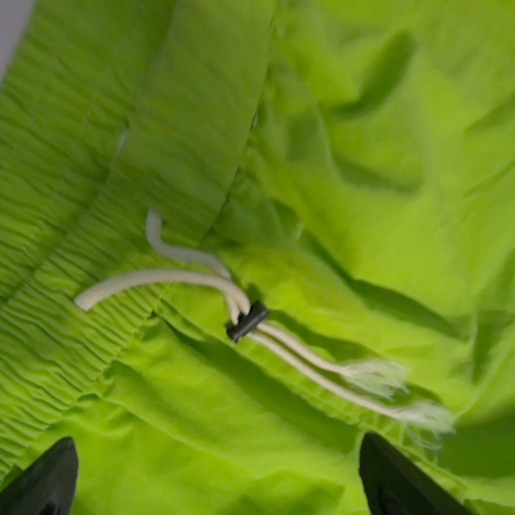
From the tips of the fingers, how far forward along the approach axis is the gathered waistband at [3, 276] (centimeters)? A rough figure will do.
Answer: Around 5 cm forward.
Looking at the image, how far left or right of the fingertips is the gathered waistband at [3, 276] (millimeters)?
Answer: 90 mm to the left, more or less.
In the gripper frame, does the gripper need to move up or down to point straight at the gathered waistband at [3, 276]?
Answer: Go up.
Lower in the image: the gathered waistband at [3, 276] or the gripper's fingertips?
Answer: In the image, the gripper's fingertips appear lower than the gathered waistband at [3, 276].
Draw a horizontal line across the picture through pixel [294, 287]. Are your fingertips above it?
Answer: No.
